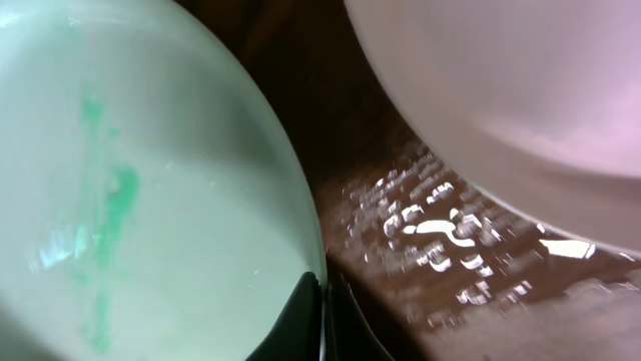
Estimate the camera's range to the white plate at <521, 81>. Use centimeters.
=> 8.7 centimeters.
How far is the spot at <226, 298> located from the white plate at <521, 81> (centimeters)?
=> 12.8 centimeters.
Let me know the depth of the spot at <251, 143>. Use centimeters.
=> 11.5 centimeters.
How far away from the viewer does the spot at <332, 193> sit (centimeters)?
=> 12.2 centimeters.
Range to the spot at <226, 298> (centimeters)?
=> 13.3 centimeters.
